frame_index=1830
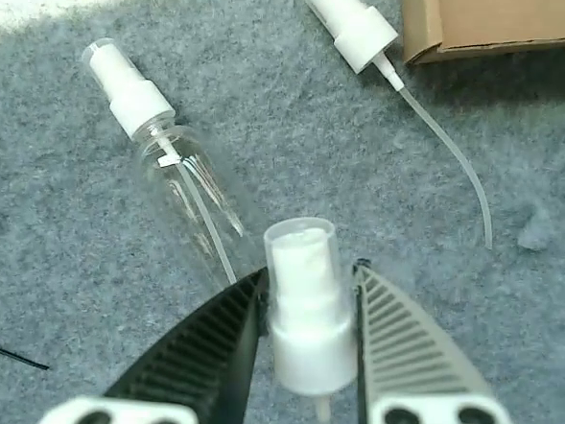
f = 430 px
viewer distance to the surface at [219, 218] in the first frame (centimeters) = 21.7
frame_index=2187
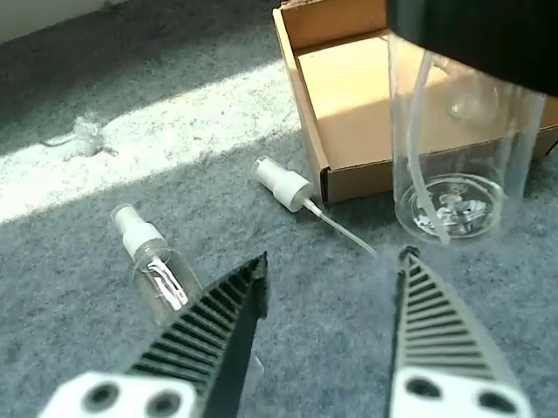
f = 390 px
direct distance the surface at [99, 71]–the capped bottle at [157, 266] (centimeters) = 21.5
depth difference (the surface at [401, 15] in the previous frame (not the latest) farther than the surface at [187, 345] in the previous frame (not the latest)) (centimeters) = 9.1
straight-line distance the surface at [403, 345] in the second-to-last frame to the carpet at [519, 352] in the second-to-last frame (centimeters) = 15.8
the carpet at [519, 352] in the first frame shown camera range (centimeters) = 21.7
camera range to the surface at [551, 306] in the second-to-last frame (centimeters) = 21.0
